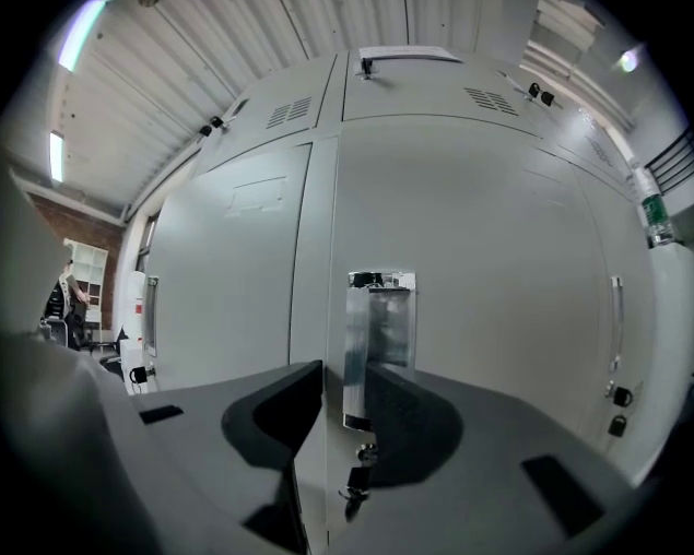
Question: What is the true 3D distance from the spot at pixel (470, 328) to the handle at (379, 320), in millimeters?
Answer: 59 millimetres.

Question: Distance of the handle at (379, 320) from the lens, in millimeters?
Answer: 106 millimetres.

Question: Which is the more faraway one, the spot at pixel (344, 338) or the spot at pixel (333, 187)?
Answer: The spot at pixel (333, 187).

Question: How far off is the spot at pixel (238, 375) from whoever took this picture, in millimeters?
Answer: 112 millimetres.

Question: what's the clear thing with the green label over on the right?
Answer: a plastic bottle

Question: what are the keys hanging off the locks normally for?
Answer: They're used to lock and unlock the doors they're fitted to.

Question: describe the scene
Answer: A wrist or hand-held camera with a wide fisheye view faces a bank of grey metal cabinets, with the dark-tipped gripper jaws at a recessed metal handle. Keys hang from several of the locks. At the far left, a person is visible in the background near a white shelf and a brick wall, under a corrugated ceiling with strip lights.

